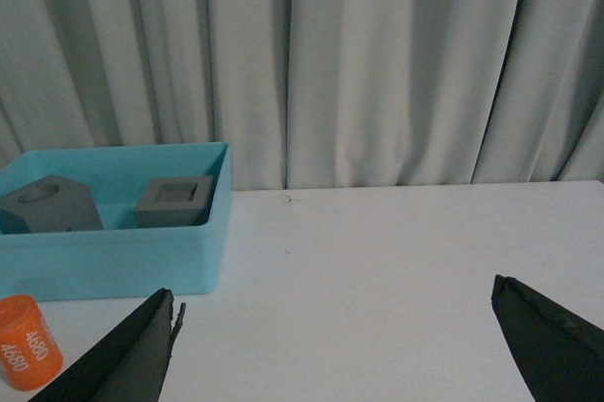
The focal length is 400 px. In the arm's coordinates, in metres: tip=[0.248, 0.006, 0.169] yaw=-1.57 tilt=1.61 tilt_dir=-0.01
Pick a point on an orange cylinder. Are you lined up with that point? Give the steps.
Orange cylinder: at (11, 326)
Spot straight below the gripper: below the image
Gap right in the image ≈ -0.249 m
Gap up in the image ≈ 0.172 m
Image right, in the arm's axes = (cos(yaw), sin(yaw)) = (cos(-1.57), sin(-1.57)) = (0.001, -1.000)
Image up, in the arm's axes = (-sin(yaw), cos(yaw)) = (1.000, 0.001)
Move = gap right × image right + gap up × image up = -0.249 × (0.001, -1.000) + 0.172 × (1.000, 0.001) = (0.172, 0.249) m
Goal = tip + move = (0.248, 0.006) + (0.172, 0.249) = (0.420, 0.255) m
Distance to move = √(0.172² + 0.249²) = 0.303 m
Lined up (within 0.02 m)? 0.303 ≥ 0.02, so no
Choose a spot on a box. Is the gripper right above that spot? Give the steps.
Box: at (188, 272)
Spot straight below the gripper: below the image
Gap right in the image ≈ -0.126 m
Gap up in the image ≈ 0.291 m
Image right, in the arm's axes = (cos(yaw), sin(yaw)) = (cos(-1.57), sin(-1.57)) = (0.001, -1.000)
Image up, in the arm's axes = (-sin(yaw), cos(yaw)) = (1.000, 0.001)
Move = gap right × image right + gap up × image up = -0.126 × (0.001, -1.000) + 0.291 × (1.000, 0.001) = (0.291, 0.126) m
Goal = tip + move = (0.248, 0.006) + (0.291, 0.126) = (0.539, 0.132) m
Distance to move = √(0.291² + 0.126²) = 0.317 m
Lined up (within 0.02 m)? 0.317 ≥ 0.02, so no
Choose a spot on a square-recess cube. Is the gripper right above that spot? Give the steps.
Square-recess cube: at (172, 202)
Spot straight below the gripper: below the image
Gap right in the image ≈ -0.155 m
Gap up in the image ≈ 0.368 m
Image right, in the arm's axes = (cos(yaw), sin(yaw)) = (cos(-1.57), sin(-1.57)) = (0.001, -1.000)
Image up, in the arm's axes = (-sin(yaw), cos(yaw)) = (1.000, 0.001)
Move = gap right × image right + gap up × image up = -0.155 × (0.001, -1.000) + 0.368 × (1.000, 0.001) = (0.368, 0.155) m
Goal = tip + move = (0.248, 0.006) + (0.368, 0.155) = (0.616, 0.161) m
Distance to move = √(0.368² + 0.155²) = 0.399 m
Lined up (within 0.02 m)? 0.399 ≥ 0.02, so no
